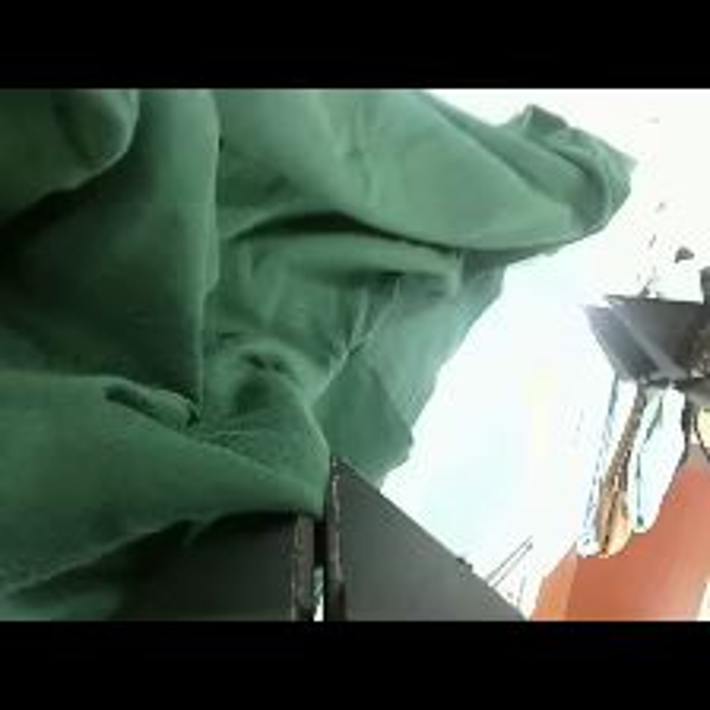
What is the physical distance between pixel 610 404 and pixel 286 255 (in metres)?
0.763

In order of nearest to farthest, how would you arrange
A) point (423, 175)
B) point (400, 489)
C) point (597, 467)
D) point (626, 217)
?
point (423, 175), point (400, 489), point (626, 217), point (597, 467)

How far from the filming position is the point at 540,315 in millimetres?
644

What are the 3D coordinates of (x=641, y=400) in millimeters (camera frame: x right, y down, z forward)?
(430, 47, 1051)

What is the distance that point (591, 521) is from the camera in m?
1.063

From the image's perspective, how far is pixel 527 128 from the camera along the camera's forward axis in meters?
0.486

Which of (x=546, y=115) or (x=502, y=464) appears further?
(x=502, y=464)

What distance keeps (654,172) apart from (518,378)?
1.175 ft

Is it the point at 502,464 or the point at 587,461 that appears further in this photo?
the point at 587,461

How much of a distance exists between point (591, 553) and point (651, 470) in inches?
5.68

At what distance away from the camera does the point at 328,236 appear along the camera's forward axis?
32.4 cm

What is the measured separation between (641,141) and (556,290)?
218mm

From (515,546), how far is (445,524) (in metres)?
0.216

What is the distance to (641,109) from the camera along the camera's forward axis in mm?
727

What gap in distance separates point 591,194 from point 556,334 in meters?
0.233

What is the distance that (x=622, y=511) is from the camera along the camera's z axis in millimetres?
1065

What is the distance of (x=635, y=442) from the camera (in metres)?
1.050

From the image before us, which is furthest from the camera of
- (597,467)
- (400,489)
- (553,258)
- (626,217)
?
(597,467)

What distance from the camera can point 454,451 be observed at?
0.566 m

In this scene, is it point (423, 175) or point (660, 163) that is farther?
point (660, 163)

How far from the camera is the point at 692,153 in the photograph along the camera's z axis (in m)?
0.976

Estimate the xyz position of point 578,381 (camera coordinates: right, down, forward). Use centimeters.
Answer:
(26.3, 1.6, 80.7)

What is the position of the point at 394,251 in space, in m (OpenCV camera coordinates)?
(0.030, -0.054, 0.354)
